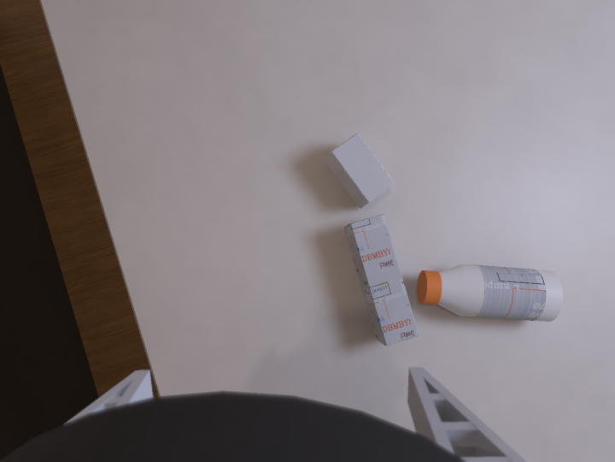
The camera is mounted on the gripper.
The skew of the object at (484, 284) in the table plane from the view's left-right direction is 4°.
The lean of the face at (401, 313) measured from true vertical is 90°.
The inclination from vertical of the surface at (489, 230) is 90°.
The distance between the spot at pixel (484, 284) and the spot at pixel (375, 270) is 9.4cm.
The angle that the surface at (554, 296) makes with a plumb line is 89°.
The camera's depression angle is 84°.
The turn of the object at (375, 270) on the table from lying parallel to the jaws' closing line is 75°.
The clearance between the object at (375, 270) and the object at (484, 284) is 1.3cm.
